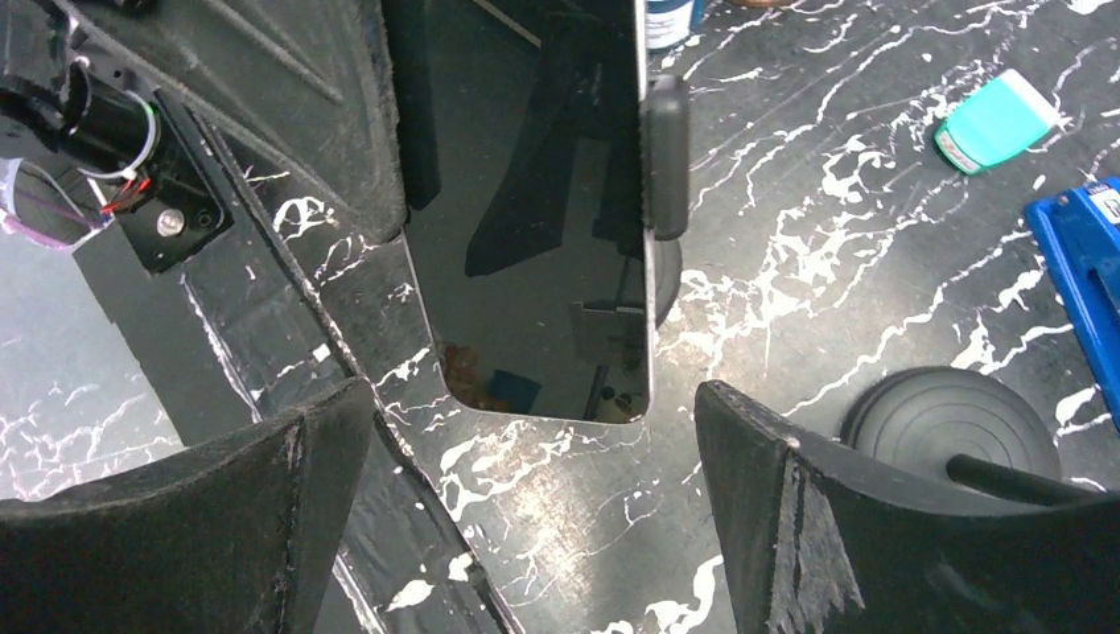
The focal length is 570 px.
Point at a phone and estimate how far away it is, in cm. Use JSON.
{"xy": [519, 71], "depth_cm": 13.1}
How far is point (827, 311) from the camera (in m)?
0.346
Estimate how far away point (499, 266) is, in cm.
16.0
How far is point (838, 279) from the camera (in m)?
0.348
